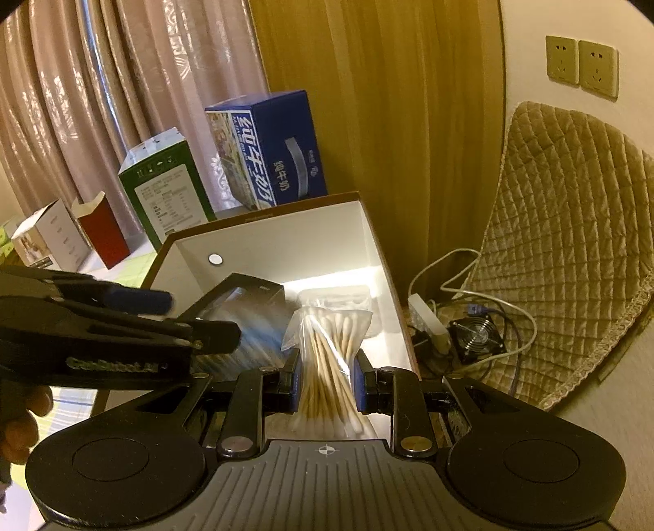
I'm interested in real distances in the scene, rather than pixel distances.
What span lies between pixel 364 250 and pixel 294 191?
149 mm

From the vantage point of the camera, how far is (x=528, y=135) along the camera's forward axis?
41.3cm

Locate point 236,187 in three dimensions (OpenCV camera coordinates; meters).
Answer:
(-0.191, -0.206, 0.613)

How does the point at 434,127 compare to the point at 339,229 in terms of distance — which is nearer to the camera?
the point at 339,229

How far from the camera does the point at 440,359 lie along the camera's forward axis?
0.659 metres

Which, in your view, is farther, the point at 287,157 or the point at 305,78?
the point at 305,78

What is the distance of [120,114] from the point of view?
3.349 ft

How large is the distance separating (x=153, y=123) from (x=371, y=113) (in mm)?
1150

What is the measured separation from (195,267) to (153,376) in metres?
0.317

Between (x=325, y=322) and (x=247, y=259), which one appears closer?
(x=325, y=322)

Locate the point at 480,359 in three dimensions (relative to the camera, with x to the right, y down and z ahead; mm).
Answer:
(346, 169, 606)

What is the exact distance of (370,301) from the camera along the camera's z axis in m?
0.351

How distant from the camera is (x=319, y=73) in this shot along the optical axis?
0.463 metres

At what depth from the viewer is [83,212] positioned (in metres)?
0.480

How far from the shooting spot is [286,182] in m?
0.435

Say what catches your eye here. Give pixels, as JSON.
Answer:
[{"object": "flat clear packet", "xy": [335, 298]}]

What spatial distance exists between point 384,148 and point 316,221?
32.6cm

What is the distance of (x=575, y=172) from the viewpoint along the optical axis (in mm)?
335
